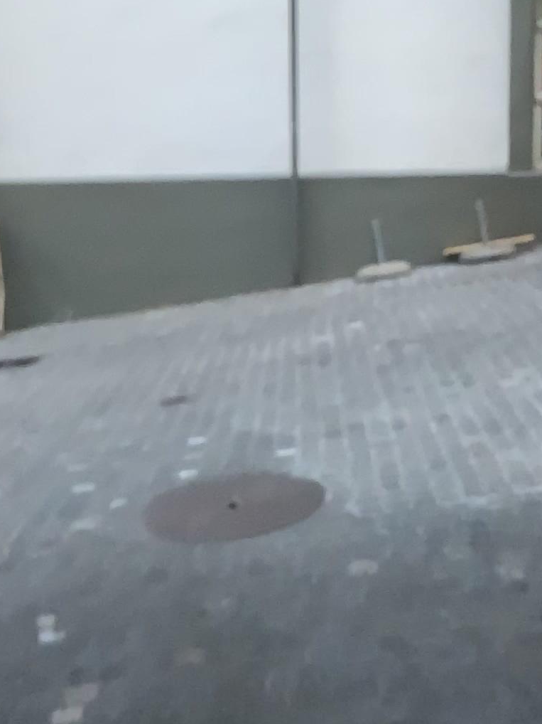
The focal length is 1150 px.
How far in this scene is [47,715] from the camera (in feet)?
9.75

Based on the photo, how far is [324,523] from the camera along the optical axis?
4.10 meters

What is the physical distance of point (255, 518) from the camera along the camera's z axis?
4257 millimetres

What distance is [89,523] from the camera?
444 centimetres

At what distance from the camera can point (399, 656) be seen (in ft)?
10.1
